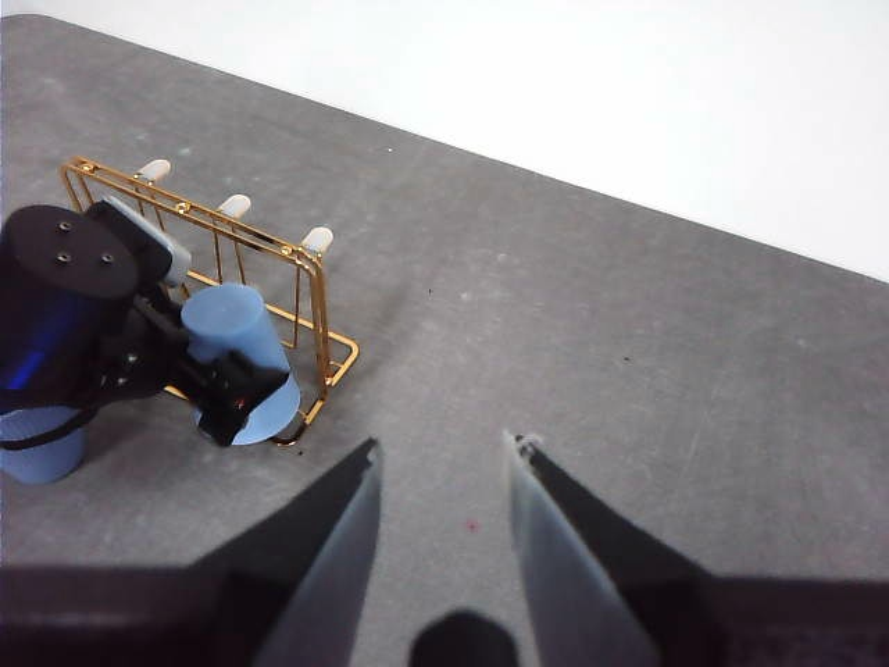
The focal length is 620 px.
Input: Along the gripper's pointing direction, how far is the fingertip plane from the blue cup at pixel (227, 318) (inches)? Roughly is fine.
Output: 11 in.
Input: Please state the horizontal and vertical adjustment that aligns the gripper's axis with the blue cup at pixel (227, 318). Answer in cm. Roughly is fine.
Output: 15 cm to the left; 7 cm down.
